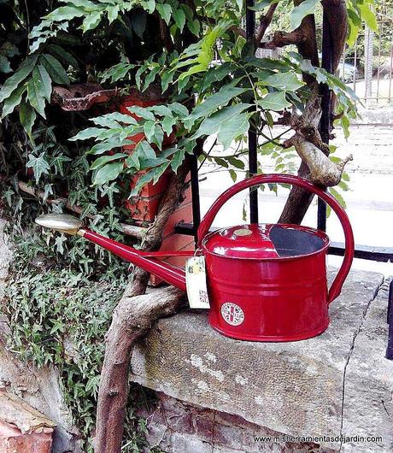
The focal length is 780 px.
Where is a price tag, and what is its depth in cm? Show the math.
Position in the image: (196, 283)
Edge pixels: (194, 256), (199, 308)
Span in pixels = √((199 − 194)² + (308 − 256)²) = 52 px
Real span ≈ 9.7 cm
Depth = focal length × real span ÷ span in pixels = 780 × 9.7 ÷ 52 = 145.5 cm
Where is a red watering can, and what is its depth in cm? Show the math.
Position in the image: (251, 269)
Edge pixels: (36, 220), (341, 285)
Span in pixels = √((341 − 36)² + (285 − 220)²) = 312 px
Real span ≈ 56.9 cm
Depth = focal length × real span ÷ span in pixels = 780 × 56.9 ÷ 312 = 142.2 cm
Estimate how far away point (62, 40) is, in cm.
158.3
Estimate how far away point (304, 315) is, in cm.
141.5
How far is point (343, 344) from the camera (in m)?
1.418
